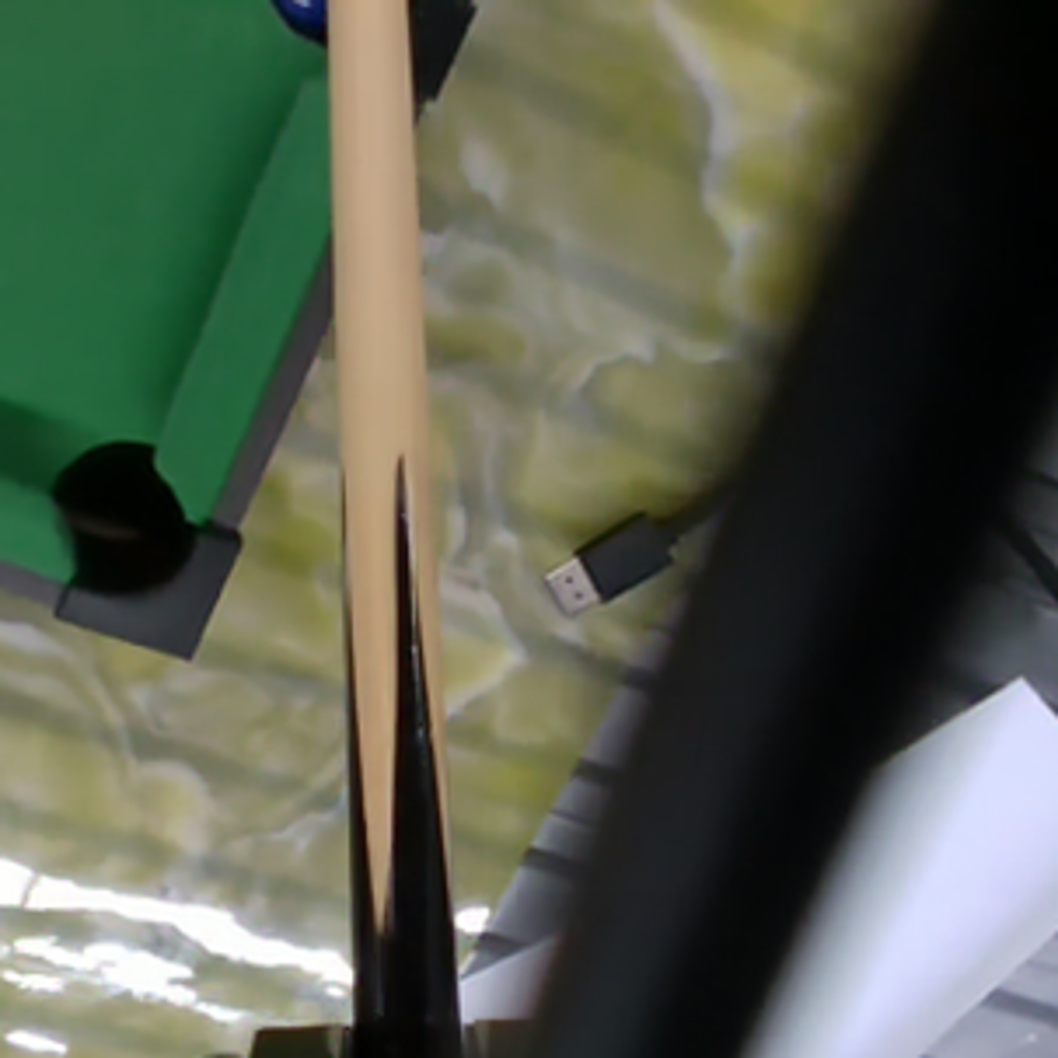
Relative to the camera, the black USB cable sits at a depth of 22.2 inches.
